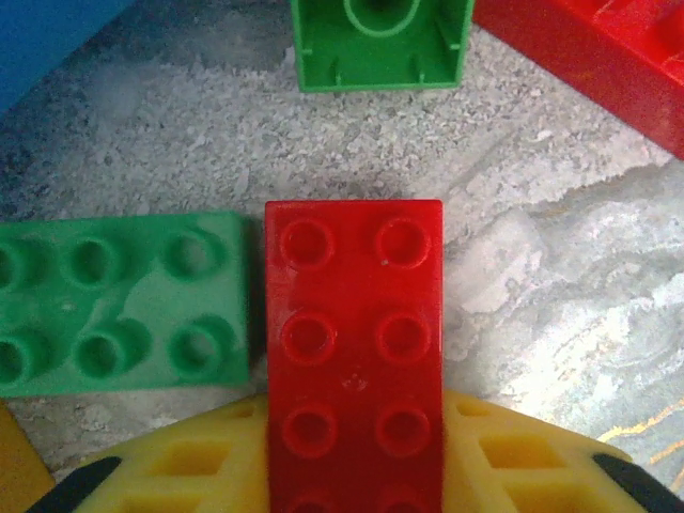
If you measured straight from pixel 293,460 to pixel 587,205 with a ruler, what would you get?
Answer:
0.08m.
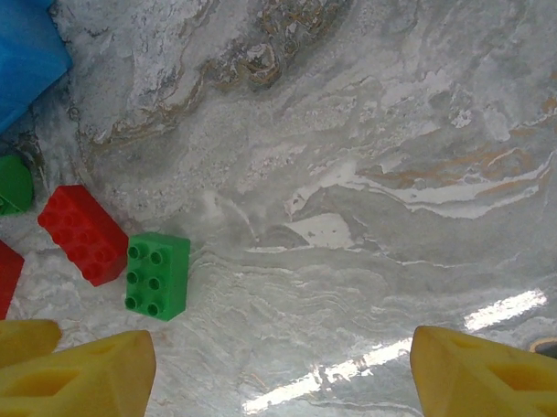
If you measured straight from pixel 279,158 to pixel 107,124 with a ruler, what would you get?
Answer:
0.12m.
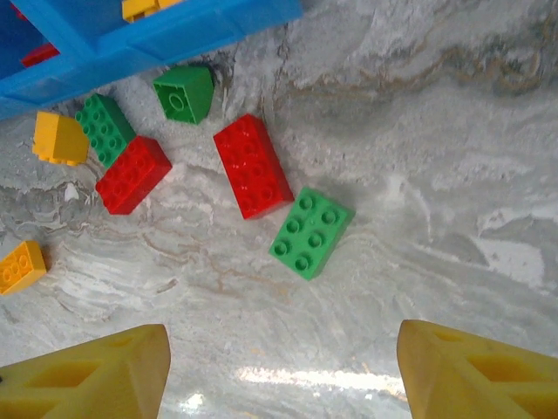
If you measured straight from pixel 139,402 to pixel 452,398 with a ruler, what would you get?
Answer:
0.07m.
